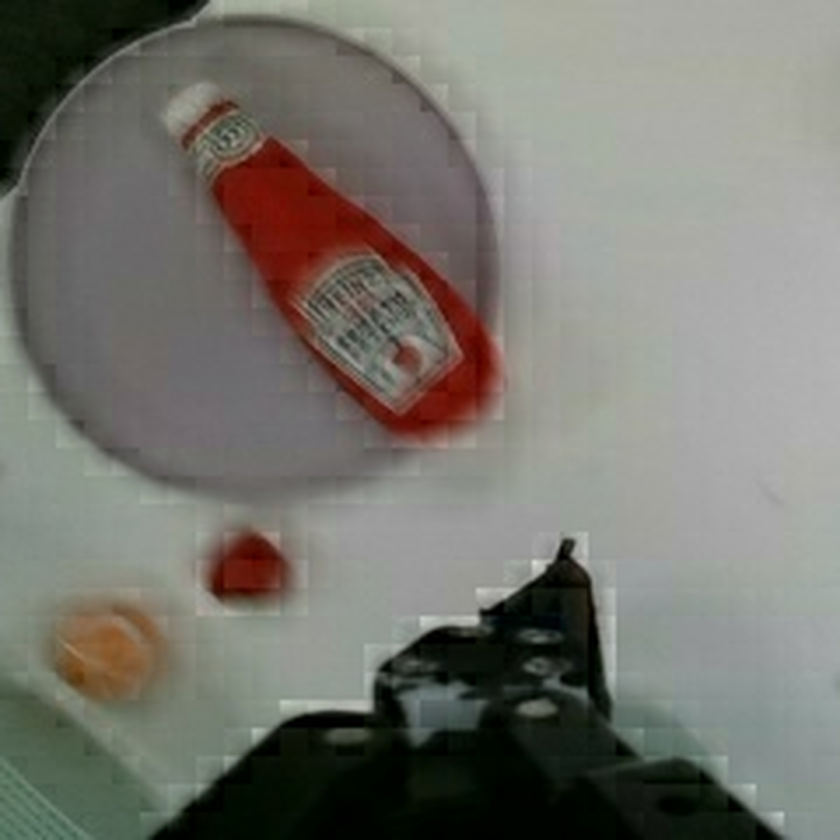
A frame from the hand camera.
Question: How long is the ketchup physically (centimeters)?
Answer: about 21.5cm

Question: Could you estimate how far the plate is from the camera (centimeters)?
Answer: about 54.9cm

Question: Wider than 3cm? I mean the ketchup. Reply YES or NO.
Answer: YES

